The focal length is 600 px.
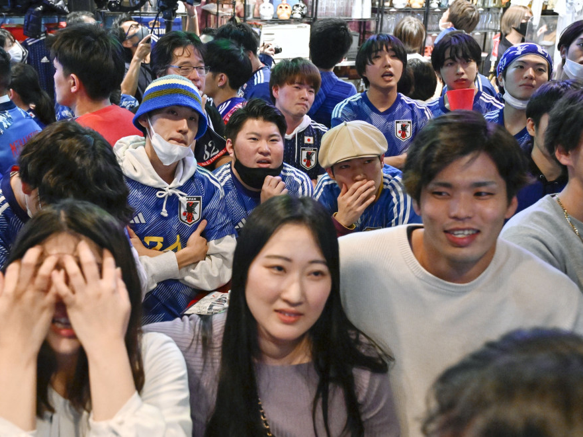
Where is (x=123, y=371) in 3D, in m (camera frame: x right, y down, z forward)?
(-0.34, 0.31, 1.20)

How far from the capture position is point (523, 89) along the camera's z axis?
3.35m

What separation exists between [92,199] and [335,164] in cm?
107

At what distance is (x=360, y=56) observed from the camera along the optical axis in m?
3.84

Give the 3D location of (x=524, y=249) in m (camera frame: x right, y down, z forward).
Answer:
(0.63, 0.08, 1.62)

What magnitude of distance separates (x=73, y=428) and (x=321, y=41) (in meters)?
3.52

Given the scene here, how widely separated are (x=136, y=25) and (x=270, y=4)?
2.00 m

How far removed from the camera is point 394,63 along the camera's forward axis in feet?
12.1

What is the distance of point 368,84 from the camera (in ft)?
12.8

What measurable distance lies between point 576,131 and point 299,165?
1931 mm

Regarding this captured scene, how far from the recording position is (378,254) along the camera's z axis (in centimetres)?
164

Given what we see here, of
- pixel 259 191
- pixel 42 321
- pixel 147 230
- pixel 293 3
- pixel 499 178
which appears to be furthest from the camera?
pixel 293 3

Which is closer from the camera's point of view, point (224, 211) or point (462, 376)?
point (462, 376)

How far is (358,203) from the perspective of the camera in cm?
235

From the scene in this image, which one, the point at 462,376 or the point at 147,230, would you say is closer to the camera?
the point at 462,376

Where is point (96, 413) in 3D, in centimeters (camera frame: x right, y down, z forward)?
(-39, 39, 119)

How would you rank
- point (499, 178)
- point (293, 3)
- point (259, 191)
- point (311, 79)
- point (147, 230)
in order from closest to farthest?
point (499, 178)
point (147, 230)
point (259, 191)
point (311, 79)
point (293, 3)

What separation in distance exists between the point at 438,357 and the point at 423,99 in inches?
131

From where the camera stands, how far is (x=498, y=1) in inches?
299

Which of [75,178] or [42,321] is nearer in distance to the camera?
[42,321]

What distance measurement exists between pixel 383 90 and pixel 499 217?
2259 millimetres

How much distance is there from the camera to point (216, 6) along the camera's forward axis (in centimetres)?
637

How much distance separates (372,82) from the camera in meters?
3.69
